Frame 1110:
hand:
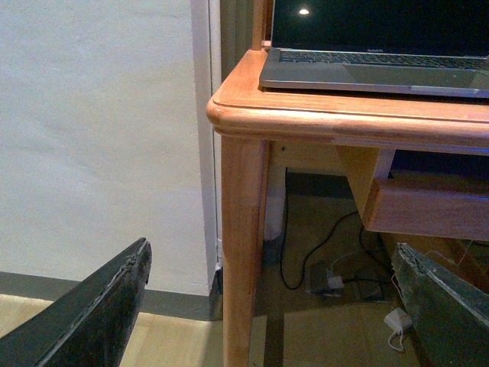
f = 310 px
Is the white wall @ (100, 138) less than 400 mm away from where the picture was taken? No
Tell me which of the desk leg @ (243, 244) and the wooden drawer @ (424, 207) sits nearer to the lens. wooden drawer
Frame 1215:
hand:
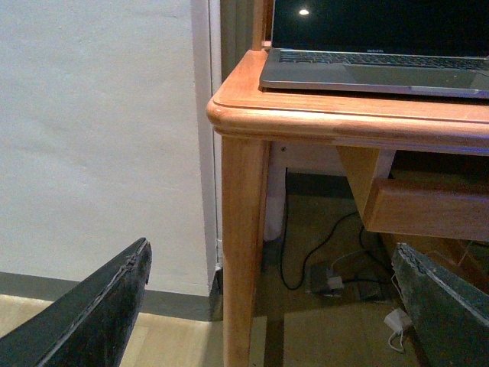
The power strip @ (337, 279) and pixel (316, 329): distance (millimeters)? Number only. 208
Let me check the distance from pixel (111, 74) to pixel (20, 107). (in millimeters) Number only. 225
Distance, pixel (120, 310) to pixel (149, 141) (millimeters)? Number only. 574
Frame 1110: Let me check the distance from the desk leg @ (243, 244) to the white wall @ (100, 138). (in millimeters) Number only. 444
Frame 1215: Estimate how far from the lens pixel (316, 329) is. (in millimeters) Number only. 917
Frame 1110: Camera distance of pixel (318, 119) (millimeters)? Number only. 244
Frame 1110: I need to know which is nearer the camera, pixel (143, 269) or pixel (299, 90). pixel (143, 269)
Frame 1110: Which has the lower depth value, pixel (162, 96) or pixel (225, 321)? pixel (225, 321)
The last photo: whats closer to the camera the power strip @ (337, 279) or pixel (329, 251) power strip @ (337, 279)
